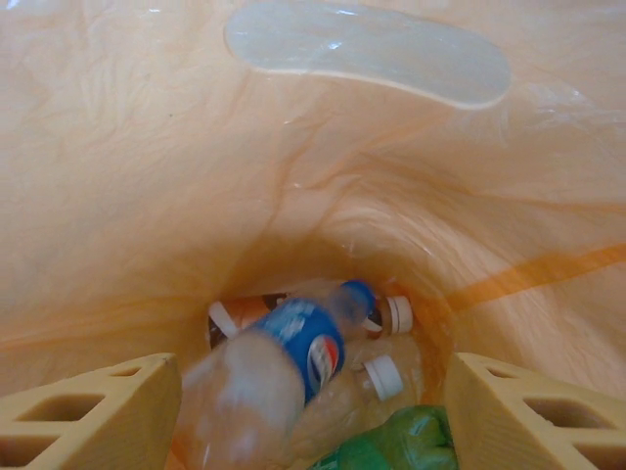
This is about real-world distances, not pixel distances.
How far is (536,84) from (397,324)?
240mm

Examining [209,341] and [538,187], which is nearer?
[538,187]

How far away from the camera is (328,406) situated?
0.286m

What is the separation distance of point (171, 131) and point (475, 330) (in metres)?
0.198

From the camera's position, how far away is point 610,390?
0.134 m

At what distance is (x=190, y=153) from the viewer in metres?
0.170

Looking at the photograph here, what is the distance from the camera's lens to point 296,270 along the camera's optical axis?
1.020ft

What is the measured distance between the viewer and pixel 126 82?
13.0 cm

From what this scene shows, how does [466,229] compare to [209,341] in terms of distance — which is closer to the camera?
[466,229]

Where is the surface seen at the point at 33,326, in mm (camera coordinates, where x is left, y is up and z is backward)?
(124, -42, -170)

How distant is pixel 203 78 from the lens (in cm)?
13.7

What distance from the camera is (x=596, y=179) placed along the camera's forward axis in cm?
10.4

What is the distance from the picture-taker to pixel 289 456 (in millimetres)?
274

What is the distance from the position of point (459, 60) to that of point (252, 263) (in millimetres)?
209

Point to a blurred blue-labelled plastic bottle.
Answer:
(284, 372)

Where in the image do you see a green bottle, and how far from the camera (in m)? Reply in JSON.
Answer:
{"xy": [401, 441], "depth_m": 0.234}

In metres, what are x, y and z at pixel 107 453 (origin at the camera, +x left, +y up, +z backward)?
(0.034, -0.037, -0.064)

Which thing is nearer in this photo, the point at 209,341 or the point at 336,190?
the point at 336,190

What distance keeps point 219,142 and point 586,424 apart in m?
0.154
